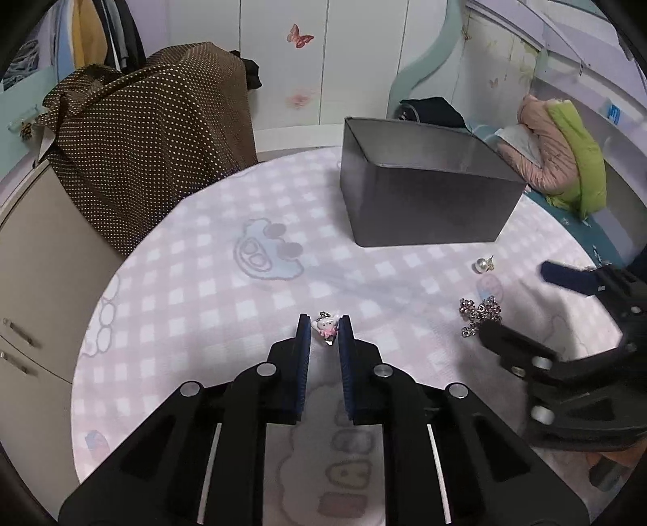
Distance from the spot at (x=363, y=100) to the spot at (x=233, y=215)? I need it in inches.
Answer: Somewhere around 49.1 inches.
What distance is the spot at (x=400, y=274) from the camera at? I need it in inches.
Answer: Approximately 6.6 inches.
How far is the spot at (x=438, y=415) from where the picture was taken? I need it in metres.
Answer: That's 0.064 metres.
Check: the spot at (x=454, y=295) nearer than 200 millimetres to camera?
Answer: Yes.
